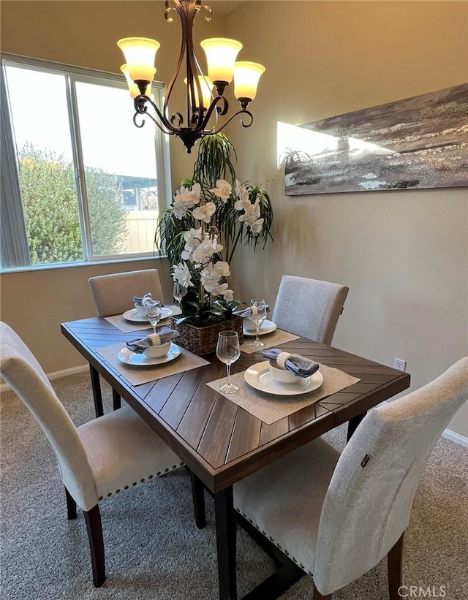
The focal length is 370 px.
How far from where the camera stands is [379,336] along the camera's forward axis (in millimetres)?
2533

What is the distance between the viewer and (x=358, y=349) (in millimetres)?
2680

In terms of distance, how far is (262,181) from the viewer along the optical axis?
3.27m

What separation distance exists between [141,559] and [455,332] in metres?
1.93

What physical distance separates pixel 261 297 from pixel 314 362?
2073mm

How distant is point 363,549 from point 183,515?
966mm

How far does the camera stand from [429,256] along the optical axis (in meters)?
2.16

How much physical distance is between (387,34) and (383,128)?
51 centimetres

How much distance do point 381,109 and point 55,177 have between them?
2404 mm

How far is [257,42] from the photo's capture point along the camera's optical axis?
309 centimetres

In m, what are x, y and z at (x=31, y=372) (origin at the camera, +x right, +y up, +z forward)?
(-0.59, -0.21, 1.09)

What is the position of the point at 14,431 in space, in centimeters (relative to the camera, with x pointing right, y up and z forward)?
(-139, -83, 236)

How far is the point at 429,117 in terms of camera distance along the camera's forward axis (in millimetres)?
2021

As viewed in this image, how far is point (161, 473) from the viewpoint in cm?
144

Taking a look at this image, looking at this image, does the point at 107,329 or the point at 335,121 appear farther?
the point at 335,121

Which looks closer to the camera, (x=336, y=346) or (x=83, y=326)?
(x=83, y=326)

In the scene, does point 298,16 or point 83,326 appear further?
point 298,16

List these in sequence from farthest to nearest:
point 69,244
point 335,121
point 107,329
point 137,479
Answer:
point 69,244, point 335,121, point 107,329, point 137,479

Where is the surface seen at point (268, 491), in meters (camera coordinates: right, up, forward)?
(0.11, -0.62, 1.20)

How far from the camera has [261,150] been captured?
3.23m

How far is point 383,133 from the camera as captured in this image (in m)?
2.25

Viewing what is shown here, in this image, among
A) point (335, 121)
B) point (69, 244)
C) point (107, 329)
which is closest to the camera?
point (107, 329)

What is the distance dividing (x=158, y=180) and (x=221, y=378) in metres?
2.62
